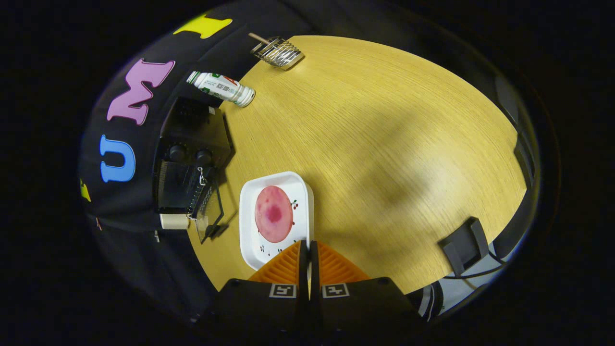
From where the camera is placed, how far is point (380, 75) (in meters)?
0.176

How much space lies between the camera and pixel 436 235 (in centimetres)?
13.1

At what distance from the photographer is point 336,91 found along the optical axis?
217 mm

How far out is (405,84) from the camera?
0.512 feet

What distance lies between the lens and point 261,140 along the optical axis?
29.8 centimetres

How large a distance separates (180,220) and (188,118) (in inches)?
22.30

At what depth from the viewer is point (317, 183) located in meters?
0.222

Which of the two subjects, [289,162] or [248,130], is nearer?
[289,162]

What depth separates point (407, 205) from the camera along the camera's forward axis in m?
0.156

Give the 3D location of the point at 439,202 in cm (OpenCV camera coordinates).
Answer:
(14.7, 3.0, 13.4)

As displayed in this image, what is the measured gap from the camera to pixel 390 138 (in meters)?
0.172

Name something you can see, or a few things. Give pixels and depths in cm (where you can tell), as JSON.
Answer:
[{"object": "white bottle", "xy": [222, 87], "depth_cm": 26.6}, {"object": "wire rack", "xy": [278, 51]}, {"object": "toaster oven", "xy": [192, 158], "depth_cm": 27.6}, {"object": "food", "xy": [273, 214], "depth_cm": 19.2}, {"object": "bench", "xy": [384, 134], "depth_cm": 17.7}, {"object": "dark bracket", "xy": [463, 245]}]

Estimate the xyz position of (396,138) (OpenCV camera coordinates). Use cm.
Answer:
(10.4, -5.8, 16.9)

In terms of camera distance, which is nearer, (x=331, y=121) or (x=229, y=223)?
(x=331, y=121)

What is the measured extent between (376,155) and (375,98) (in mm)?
100

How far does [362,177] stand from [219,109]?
0.496 metres

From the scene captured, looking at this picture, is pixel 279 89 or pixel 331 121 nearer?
pixel 331 121

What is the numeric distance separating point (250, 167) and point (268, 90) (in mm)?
220
